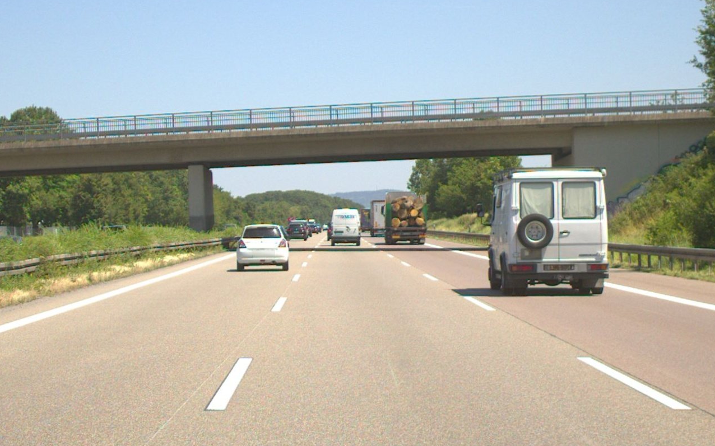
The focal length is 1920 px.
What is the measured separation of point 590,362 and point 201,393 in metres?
5.46

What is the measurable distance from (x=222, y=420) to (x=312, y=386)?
3166mm

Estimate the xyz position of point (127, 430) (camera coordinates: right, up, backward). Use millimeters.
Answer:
(-1699, -1520, -14138)

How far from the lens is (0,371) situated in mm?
19641

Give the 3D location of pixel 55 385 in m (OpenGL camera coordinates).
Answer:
(-2.83, -1.51, -17.91)

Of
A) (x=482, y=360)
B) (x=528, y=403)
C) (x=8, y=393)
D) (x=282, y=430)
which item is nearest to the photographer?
(x=282, y=430)

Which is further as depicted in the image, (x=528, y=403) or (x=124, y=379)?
(x=124, y=379)

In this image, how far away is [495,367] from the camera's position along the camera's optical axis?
20008 millimetres

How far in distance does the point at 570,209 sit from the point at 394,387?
70.6 feet

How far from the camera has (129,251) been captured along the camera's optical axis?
211ft

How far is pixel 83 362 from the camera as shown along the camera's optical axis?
67.5 ft

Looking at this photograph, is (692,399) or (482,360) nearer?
(692,399)

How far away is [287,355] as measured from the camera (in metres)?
21.7

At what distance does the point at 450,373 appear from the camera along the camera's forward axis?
1923 cm

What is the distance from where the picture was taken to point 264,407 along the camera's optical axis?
1578 centimetres

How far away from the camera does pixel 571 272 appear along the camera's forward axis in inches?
1521

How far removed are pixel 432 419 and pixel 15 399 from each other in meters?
3.90

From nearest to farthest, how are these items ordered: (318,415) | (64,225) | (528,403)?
(318,415)
(528,403)
(64,225)

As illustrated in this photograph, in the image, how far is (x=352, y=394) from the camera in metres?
17.0

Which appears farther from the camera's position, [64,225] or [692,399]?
[64,225]

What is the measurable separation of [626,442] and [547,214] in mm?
25608

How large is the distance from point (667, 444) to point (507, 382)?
4887 mm

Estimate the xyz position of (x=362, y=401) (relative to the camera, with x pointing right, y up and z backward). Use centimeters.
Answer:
(4, -151, -1637)
